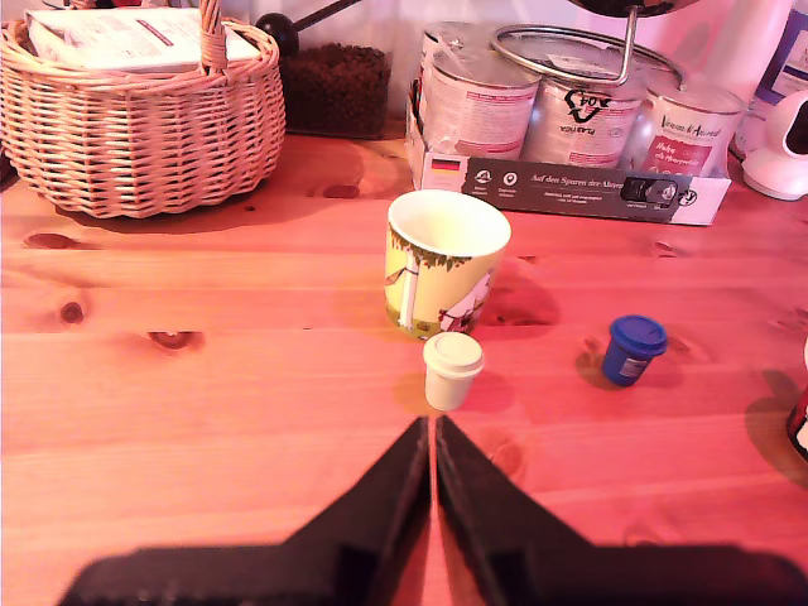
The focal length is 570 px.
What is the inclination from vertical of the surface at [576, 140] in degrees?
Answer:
1
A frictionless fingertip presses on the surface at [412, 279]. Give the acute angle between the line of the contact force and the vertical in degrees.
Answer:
89
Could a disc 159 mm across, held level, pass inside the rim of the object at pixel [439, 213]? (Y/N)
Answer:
N.
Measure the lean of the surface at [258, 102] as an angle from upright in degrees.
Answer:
4
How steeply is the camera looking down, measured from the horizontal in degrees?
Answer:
40
